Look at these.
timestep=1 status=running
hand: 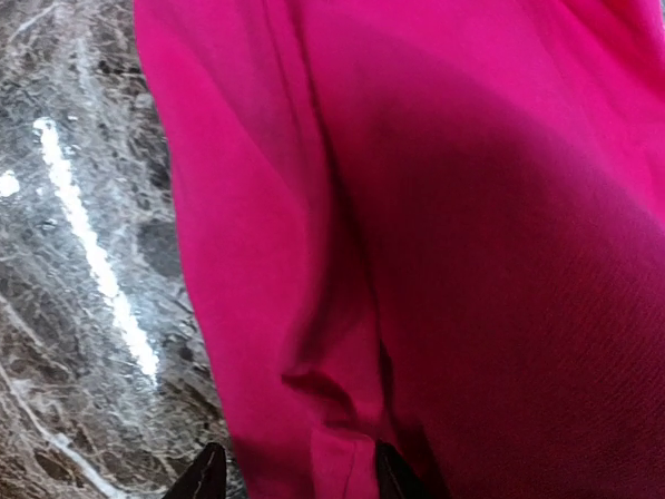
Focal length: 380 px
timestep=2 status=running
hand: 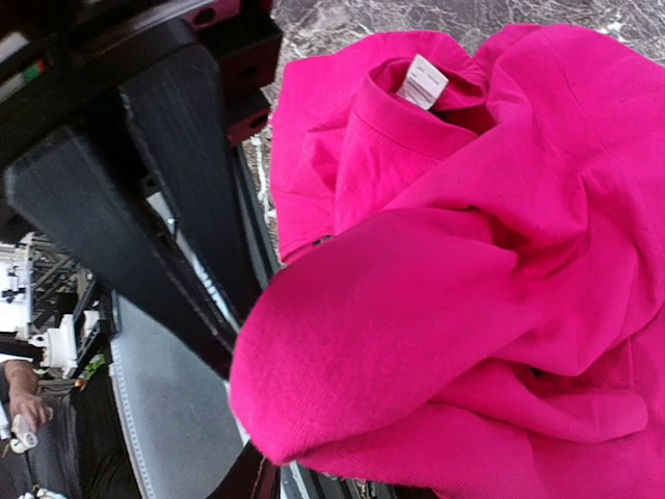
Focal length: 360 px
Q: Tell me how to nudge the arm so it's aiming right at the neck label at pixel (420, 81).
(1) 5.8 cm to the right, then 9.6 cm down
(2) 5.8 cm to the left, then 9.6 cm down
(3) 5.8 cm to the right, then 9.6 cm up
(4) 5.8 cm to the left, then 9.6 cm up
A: (3) 5.8 cm to the right, then 9.6 cm up
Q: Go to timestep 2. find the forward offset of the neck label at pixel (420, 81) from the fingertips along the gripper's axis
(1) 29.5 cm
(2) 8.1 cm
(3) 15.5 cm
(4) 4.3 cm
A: (3) 15.5 cm
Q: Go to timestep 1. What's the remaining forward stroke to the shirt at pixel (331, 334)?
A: 1.7 cm
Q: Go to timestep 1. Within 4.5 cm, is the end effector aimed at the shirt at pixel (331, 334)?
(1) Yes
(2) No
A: (1) Yes
